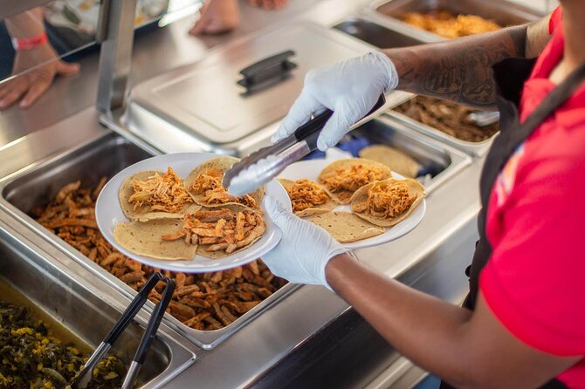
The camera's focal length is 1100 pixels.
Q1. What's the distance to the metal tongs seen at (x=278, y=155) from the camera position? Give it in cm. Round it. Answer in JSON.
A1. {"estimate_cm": 140}

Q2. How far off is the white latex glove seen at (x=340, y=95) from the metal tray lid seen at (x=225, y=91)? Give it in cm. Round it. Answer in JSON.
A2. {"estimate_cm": 43}

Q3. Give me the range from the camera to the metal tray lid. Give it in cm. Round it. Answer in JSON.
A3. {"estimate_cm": 191}

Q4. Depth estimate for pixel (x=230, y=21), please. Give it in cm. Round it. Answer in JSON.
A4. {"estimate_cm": 216}

